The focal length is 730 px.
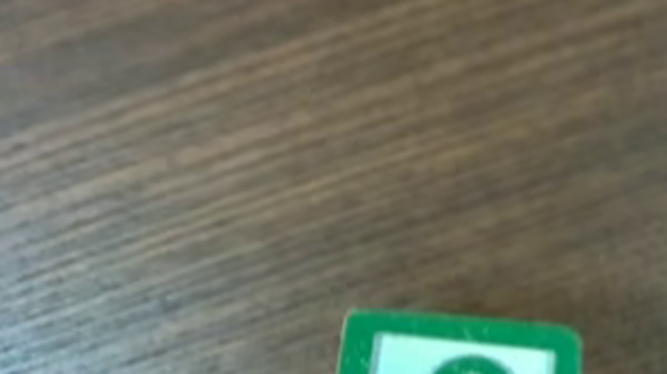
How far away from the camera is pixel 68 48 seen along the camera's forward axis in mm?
142

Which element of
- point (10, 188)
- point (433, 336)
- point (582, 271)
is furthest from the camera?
point (10, 188)

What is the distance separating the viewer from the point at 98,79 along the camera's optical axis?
0.140 metres

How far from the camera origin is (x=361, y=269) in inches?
4.87

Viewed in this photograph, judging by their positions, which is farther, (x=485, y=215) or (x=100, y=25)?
(x=100, y=25)

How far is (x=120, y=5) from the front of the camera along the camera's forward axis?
0.141 metres

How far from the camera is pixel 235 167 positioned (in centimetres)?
13.1

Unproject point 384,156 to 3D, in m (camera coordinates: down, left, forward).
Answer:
(-0.005, -0.009, 0.126)

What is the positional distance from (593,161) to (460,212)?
0.079ft

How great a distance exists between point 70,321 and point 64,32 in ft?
0.169

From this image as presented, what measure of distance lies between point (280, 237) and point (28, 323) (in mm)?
46

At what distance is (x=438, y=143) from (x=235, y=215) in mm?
37

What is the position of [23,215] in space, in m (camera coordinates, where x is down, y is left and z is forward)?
(0.005, 0.053, 0.138)

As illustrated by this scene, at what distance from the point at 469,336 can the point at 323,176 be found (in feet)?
0.163

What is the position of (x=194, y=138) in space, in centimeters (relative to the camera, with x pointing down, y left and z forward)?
(-0.8, 2.3, 13.4)

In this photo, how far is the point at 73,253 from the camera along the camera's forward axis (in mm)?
134

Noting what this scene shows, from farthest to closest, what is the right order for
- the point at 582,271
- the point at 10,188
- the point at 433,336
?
the point at 10,188 > the point at 582,271 > the point at 433,336

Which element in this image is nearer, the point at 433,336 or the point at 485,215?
the point at 433,336

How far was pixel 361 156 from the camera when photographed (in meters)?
0.127

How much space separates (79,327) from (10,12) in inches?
2.32

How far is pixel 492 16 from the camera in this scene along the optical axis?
127 mm

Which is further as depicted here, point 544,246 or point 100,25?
point 100,25

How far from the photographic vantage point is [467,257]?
0.120 meters
